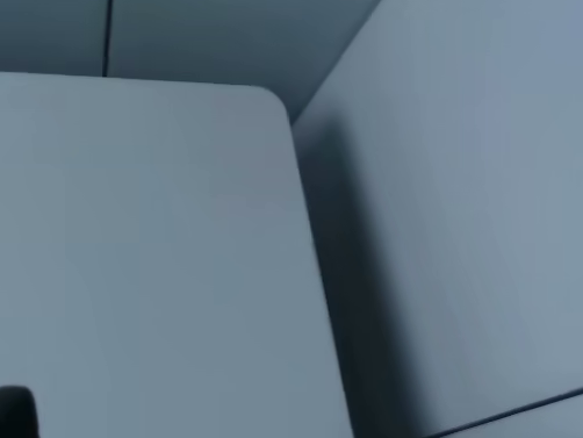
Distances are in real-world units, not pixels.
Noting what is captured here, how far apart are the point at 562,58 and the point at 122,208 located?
366 mm

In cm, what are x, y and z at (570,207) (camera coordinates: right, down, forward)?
(19.7, -0.8, 50.0)

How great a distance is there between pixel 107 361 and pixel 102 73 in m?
0.364

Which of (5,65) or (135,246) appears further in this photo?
(5,65)

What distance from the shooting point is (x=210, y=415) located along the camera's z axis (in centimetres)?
54.3

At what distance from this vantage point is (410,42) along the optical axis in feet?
2.223

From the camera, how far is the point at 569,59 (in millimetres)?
501

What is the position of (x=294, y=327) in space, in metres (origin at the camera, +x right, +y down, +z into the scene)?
(0.002, 0.093, 0.599)

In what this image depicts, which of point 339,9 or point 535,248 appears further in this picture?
point 339,9

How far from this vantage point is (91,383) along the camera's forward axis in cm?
52.6

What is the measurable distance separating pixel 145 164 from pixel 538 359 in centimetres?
36.4

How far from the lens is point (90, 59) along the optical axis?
747mm

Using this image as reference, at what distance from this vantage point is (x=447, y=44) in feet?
2.053

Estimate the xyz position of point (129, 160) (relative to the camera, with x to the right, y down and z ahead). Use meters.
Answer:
(-0.144, -0.052, 0.623)

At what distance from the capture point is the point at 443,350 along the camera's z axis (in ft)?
2.076

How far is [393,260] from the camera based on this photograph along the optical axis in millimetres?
707

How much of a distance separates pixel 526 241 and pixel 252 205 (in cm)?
24.1

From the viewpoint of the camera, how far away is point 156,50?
0.748 meters

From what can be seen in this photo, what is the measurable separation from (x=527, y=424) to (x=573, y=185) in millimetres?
185

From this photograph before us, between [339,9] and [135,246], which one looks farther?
[339,9]

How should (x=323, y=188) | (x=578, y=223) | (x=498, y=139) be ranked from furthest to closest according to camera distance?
(x=323, y=188)
(x=498, y=139)
(x=578, y=223)

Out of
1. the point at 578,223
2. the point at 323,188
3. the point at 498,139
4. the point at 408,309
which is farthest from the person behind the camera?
the point at 323,188

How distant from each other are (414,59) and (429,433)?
1.153ft
